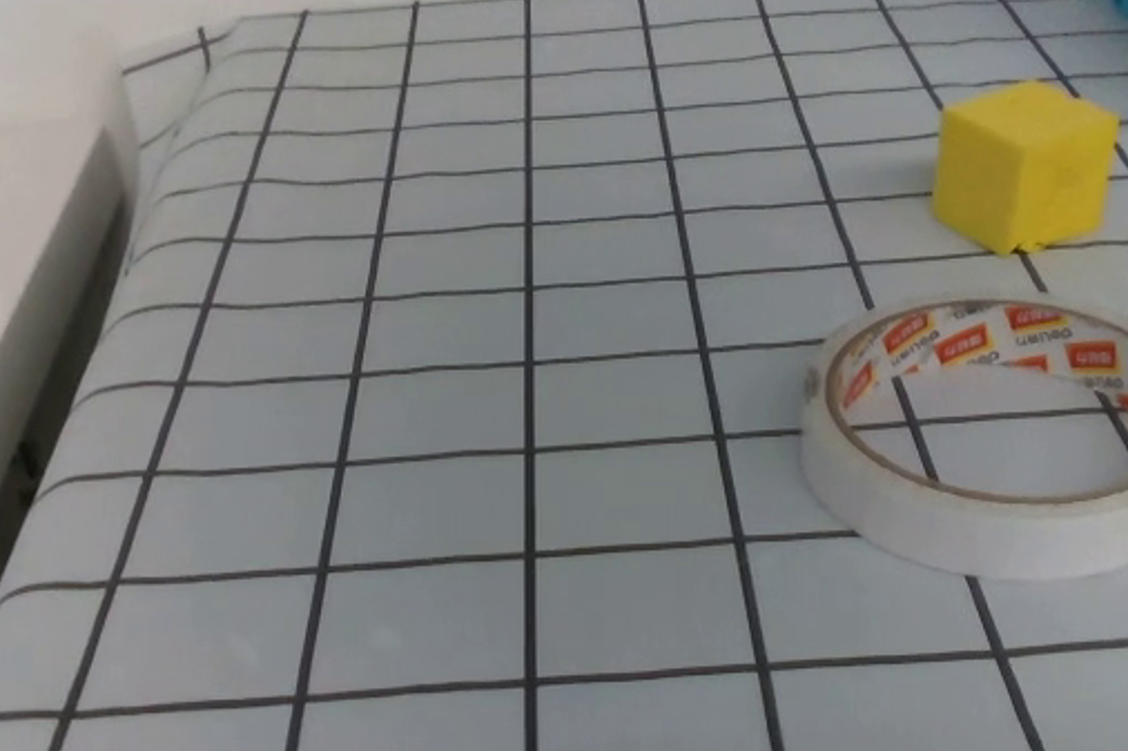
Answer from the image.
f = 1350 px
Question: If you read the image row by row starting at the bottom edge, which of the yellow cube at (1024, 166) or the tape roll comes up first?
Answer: The tape roll

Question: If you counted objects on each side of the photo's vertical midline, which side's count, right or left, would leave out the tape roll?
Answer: Left

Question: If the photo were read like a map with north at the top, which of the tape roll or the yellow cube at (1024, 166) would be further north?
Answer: The yellow cube

